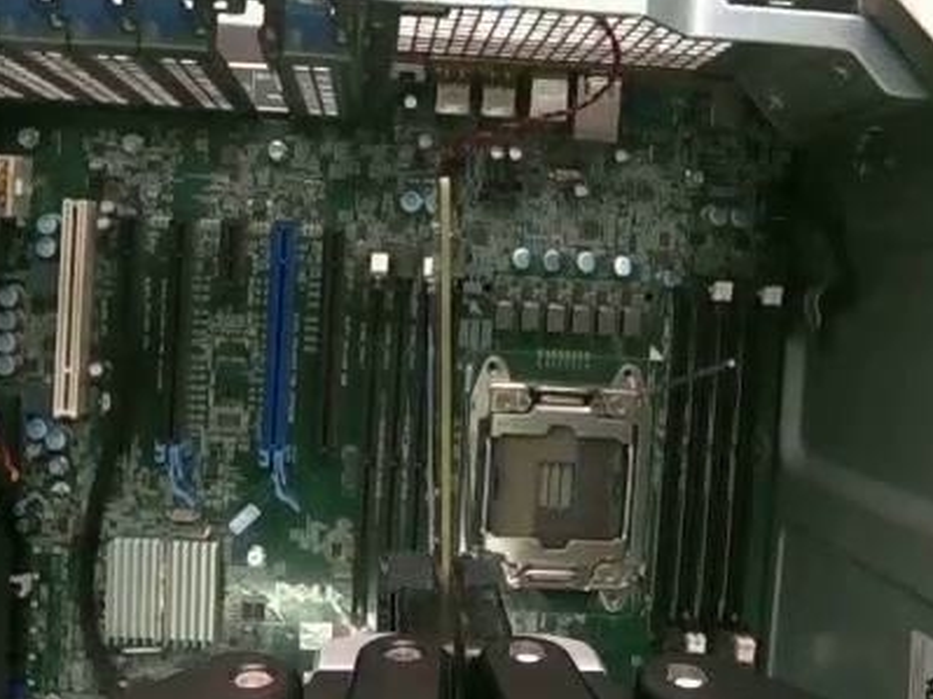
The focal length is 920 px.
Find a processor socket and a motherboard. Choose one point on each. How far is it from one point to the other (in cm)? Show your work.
Processor socket: pixel (555, 468), depth ~ 37.8 cm
Motherboard: pixel (218, 351), depth ~ 37.5 cm
Gap in the image plane ~ 14.6 cm
Depth gap = 37.8 - 37.5 = 0.3 cm
Distance = sqrt(gap in the image plane**2 + depth gap**2) = sqrt(14.6**2 + 0.3**2) = 14.6 cm
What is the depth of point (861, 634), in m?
0.316
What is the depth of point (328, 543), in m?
0.379
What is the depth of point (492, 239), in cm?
37.7
